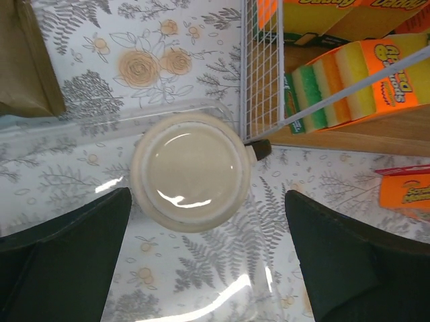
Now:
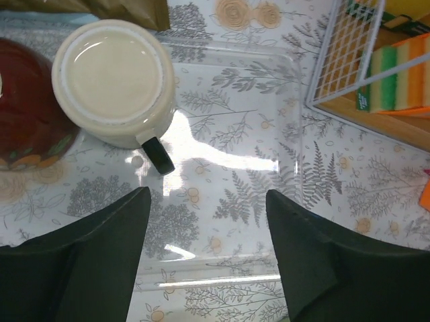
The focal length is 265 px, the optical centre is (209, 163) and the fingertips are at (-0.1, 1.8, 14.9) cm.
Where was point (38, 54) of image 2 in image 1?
out of view
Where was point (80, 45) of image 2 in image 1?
out of view
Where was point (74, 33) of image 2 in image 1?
out of view
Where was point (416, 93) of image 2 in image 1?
[343, 109]
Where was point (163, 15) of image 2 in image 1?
[55, 96]
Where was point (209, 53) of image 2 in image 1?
[123, 120]
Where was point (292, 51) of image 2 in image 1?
[212, 91]
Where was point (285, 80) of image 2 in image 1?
[214, 122]
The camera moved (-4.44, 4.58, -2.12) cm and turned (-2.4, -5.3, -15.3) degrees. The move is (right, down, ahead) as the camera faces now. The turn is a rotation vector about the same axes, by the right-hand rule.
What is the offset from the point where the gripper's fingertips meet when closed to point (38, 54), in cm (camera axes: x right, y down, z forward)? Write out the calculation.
In image 1: out of view, so can't triangulate
Estimated depth ≈ 21.4 cm
Right of the camera ≈ -14.1 cm
Down from the camera ≈ -9.0 cm
Offset = (right, down, depth) - fingertips = (-14.1, -9.0, 21.4) - (-0.1, 1.8, 14.9) = (-14.0, -10.8, 6.5) cm
Would the fingertips close on that exact spot? no
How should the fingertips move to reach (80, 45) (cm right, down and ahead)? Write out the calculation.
In image 1: out of view, so can't triangulate
Estimated depth ≈ 17.4 cm
Right of the camera = (x - centre x) × depth / focal length = (80 - 209) × 17.4 / 265 = -8.5 cm
Down from the camera = (y - centre y) × depth / focal length = (45 - 163) × 17.4 / 265 = -7.7 cm
Offset = (right, down, depth) - fingertips = (-8.5, -7.7, 17.4) - (-0.1, 1.8, 14.9) = (-8.4, -9.5, 2.5) cm
Would the fingertips close on that exact spot? no
